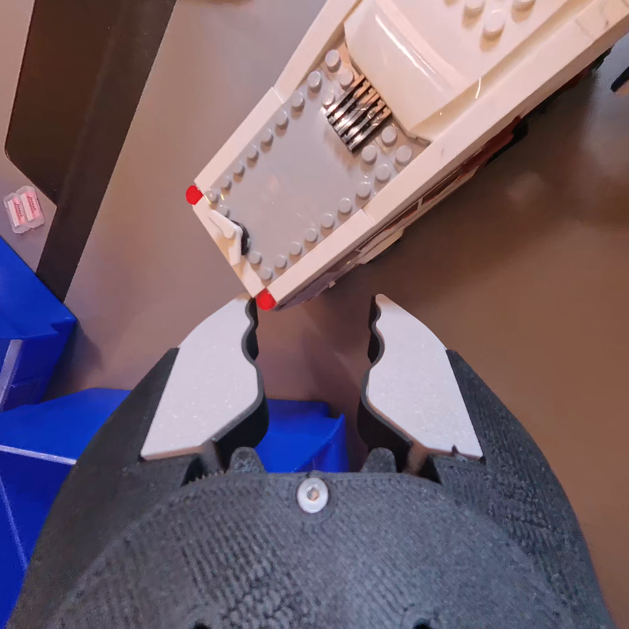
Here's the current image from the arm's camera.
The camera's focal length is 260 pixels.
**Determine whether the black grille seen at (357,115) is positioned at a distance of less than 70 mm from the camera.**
no

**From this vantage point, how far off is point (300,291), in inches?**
Around 4.7 in.

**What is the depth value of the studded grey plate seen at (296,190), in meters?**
Around 0.102 m.

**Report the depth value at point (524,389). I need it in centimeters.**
Close to 15.6 cm.

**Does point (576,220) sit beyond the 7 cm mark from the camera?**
yes

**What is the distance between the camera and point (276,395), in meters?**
0.213 m, roughly.

